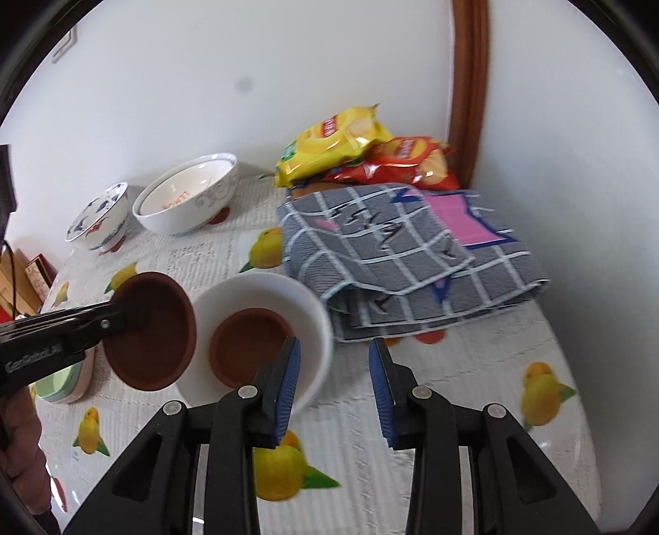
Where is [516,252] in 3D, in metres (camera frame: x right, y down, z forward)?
(0.191, -0.029, 0.216)

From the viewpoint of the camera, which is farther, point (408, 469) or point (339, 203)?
point (339, 203)

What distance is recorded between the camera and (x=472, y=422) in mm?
63

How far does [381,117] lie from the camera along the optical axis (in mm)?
418

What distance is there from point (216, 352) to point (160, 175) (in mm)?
451

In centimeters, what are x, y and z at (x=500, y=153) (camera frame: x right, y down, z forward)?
(30.9, -23.8, 35.8)

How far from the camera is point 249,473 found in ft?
0.152

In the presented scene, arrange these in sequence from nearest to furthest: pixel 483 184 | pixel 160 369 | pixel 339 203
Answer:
pixel 160 369, pixel 339 203, pixel 483 184

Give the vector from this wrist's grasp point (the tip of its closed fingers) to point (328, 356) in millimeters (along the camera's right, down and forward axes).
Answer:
(-5, 11, 25)

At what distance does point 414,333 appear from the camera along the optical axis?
0.217 m

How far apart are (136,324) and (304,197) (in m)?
0.233

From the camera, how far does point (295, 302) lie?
7.54 inches

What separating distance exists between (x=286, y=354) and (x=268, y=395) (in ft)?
0.091

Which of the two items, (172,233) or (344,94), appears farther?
(344,94)

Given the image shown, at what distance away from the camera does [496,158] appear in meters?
0.373

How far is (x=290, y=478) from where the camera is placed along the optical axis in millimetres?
148

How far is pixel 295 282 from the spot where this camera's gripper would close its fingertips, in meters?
0.078

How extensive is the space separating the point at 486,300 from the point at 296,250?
18.2 centimetres

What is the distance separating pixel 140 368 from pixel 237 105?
0.446 m

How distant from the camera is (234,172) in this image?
13.30 inches

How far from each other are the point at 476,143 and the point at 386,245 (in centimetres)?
37.7

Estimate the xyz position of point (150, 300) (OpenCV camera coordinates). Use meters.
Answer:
(-0.120, 0.013, 0.133)

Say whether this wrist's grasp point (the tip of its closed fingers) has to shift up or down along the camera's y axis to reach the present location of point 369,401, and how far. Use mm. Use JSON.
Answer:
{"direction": "down", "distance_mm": 61}

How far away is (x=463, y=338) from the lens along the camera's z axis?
8.36 inches

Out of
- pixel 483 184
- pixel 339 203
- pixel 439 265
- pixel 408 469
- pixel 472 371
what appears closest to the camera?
pixel 408 469

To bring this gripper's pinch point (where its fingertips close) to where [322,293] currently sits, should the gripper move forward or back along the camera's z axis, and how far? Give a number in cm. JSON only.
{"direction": "forward", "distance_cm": 4.7}
